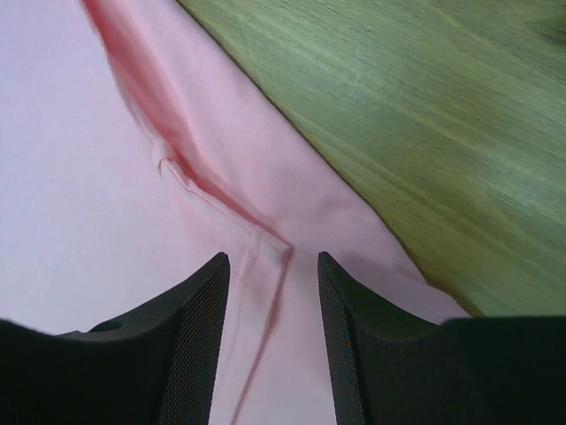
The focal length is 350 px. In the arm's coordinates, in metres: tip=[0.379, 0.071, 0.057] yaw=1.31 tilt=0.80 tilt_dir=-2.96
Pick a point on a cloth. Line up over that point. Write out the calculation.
Cloth: at (148, 161)
Going straight down, the gripper lands at: (306, 239)
Gap right in the image ≈ -0.107 m
Gap up in the image ≈ 0.041 m
Image right, in the arm's axes = (cos(yaw), sin(yaw)) = (cos(1.31), sin(1.31)) = (0.258, 0.966)
Image up, in the arm's axes = (-sin(yaw), cos(yaw)) = (-0.966, 0.258)
Move = gap right × image right + gap up × image up = -0.107 × (0.258, 0.966) + 0.041 × (-0.966, 0.258) = (-0.067, -0.093) m
Goal = tip + move = (0.379, 0.071) + (-0.067, -0.093) = (0.312, -0.022) m
Distance to move = √((-0.067)² + (-0.093)²) = 0.115 m
Already lined up (within 0.02 m)? 0.115 ≥ 0.02, so no
